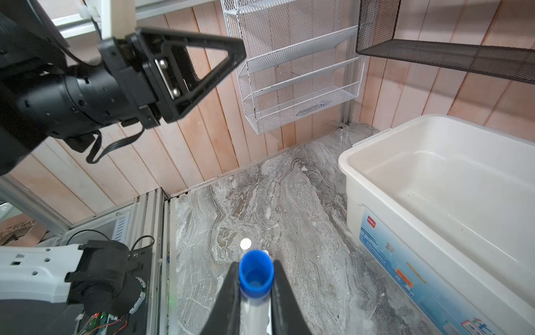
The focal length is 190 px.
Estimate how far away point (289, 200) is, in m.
0.492
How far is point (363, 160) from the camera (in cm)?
33.6
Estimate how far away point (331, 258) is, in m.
0.367
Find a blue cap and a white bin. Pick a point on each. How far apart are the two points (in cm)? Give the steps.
Blue cap: at (257, 270), depth: about 8.0 cm
White bin: at (441, 182), depth: about 37.2 cm
Offset in the image plane: about 37.2 cm
Depth offset = 37.2 - 8.0 = 29.2 cm
Distance = sqrt(offset in the image plane^2 + depth offset^2) = sqrt(37.2^2 + 29.2^2) = 47.3 cm
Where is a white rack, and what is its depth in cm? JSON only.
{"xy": [283, 21], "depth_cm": 50.1}
